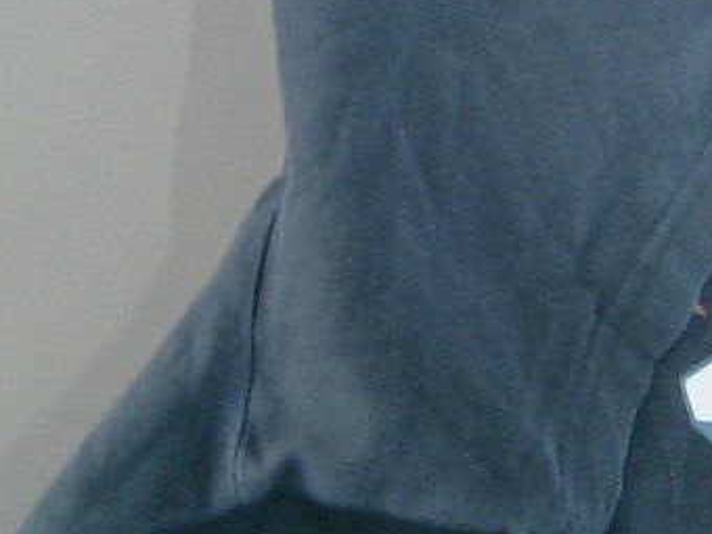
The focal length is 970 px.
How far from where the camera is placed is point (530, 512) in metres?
0.251

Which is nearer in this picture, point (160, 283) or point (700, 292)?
point (160, 283)

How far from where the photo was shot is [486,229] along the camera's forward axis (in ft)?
0.899

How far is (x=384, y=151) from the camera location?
0.872 feet

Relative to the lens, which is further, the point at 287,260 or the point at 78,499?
the point at 287,260

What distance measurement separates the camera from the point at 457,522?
247 mm

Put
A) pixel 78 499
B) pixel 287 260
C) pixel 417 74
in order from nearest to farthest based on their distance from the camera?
pixel 78 499, pixel 287 260, pixel 417 74

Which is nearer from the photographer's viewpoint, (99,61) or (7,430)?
(7,430)

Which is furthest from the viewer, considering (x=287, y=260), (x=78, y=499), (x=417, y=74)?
(x=417, y=74)

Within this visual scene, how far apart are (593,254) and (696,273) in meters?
0.033

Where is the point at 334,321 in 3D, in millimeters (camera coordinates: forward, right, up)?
(249, -5, -14)

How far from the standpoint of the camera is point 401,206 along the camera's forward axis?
26.4 cm

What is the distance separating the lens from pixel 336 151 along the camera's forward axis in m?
0.262

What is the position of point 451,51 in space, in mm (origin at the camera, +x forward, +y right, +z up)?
(281, 28, 63)

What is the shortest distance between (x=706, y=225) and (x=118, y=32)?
0.593 feet

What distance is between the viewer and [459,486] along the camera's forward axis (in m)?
0.248

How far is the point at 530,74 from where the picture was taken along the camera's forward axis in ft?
0.948

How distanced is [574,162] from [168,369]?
0.432 ft

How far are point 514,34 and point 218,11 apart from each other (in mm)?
87

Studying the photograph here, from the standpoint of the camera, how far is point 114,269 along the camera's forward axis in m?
0.253

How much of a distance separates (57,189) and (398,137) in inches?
3.54

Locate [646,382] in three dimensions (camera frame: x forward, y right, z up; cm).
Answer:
(27.3, 8.3, -3.3)

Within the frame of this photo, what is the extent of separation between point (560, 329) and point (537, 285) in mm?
14
